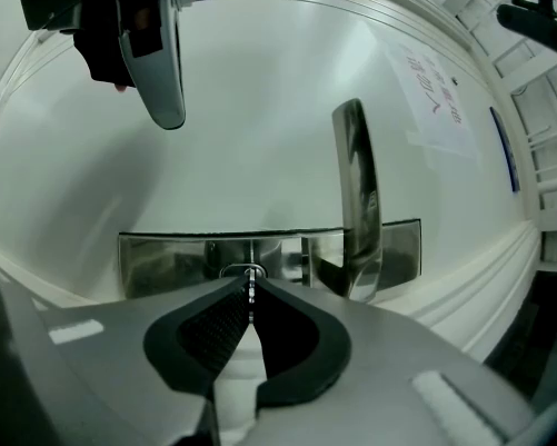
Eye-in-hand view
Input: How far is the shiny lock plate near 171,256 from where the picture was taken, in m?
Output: 0.133 m
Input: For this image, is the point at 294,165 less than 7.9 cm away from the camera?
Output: No
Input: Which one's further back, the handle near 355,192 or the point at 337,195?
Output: The point at 337,195
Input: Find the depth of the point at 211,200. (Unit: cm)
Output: 14.6 cm
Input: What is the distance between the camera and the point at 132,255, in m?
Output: 0.128 m
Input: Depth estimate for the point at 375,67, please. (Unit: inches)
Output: 6.8 in
